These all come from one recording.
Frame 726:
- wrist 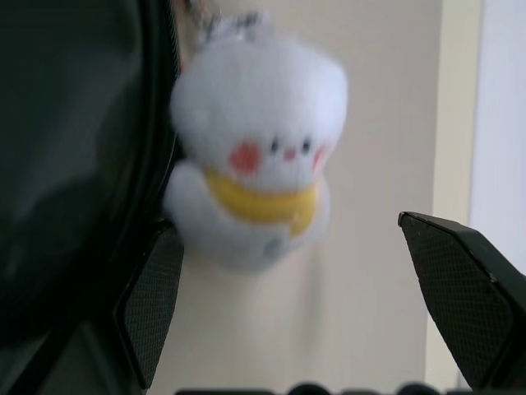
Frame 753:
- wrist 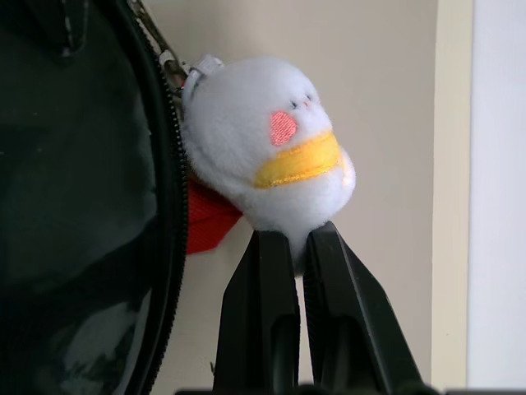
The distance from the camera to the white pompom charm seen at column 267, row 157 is 8 centimetres.
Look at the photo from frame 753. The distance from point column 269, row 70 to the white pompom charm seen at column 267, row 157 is 2 centimetres.
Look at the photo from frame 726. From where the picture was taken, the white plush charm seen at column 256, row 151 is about 8 centimetres away.
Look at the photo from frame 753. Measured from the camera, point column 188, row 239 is 10 centimetres away.
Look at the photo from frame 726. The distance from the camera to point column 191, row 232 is 9 centimetres.
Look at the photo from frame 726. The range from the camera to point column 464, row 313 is 7 centimetres.
